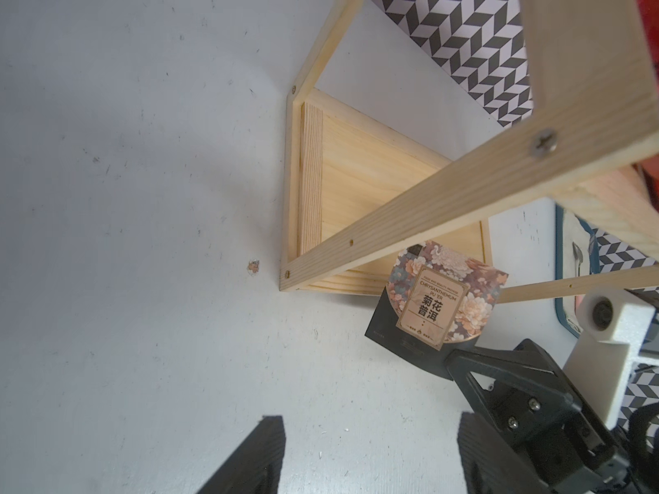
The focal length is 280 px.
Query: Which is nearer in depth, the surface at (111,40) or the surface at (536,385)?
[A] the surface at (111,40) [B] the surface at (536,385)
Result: [B]
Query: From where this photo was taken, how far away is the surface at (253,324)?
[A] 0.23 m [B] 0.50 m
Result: [A]
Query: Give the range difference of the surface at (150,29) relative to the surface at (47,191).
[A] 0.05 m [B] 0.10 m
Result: [A]
